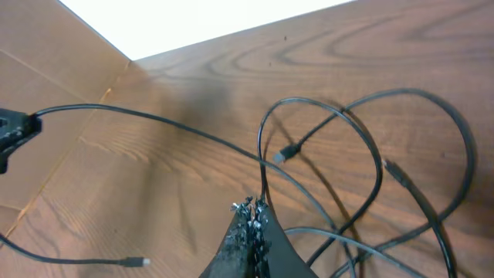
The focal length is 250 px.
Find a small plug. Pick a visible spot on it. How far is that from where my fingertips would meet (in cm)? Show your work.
Where the fingertips would meet: at (244, 229), depth ≈ 9.5 cm
Small plug: at (290, 150), depth ≈ 31.3 cm
Forward = object depth − fingertip depth = 31.3 − 9.5 = 21.8 cm
Right of the fingertips ≈ 5.7 cm
Down from the fingertips ≈ -1.9 cm
Total distance = √(forward² + right² + down²) = √(21.8² + 5.7² + (-1.9)²) = 22.6 cm
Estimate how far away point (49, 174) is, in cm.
78.3
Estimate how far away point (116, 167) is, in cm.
56.4
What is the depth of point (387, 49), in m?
0.313
